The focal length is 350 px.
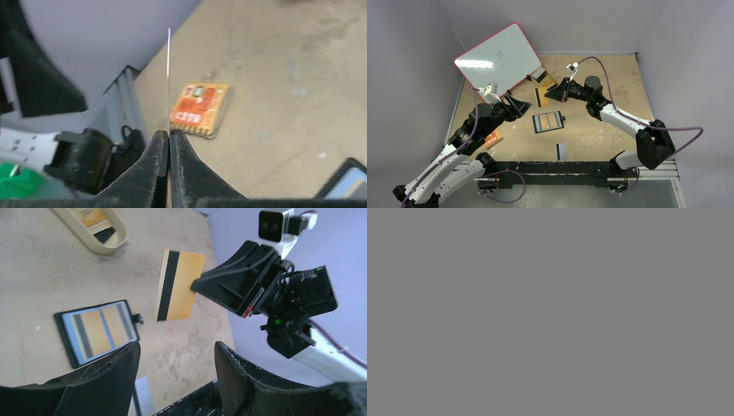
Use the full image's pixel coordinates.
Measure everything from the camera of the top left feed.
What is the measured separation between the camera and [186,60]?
0.627 metres

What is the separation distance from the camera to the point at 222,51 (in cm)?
56.3

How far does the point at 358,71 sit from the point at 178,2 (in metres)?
0.416

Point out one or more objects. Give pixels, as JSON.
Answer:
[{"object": "card", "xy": [168, 74]}]

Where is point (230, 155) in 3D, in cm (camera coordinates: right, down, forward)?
(6.2, 6.7, 46.1)

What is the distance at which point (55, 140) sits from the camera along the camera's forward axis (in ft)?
1.620

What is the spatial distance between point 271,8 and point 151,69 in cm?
28.4

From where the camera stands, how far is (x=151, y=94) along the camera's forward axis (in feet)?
2.197

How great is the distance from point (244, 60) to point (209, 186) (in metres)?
0.448

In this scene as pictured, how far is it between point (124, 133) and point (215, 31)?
24.5 cm

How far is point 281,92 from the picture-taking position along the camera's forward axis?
44.2cm

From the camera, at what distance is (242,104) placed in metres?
0.483

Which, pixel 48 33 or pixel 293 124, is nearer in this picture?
pixel 293 124

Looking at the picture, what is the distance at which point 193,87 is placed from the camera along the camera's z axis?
56.6cm

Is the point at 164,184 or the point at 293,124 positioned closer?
the point at 164,184

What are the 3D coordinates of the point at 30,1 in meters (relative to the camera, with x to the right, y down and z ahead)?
(-0.281, -0.189, 0.628)

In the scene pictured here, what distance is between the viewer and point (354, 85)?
0.374 m

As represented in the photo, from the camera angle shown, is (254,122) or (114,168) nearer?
(254,122)
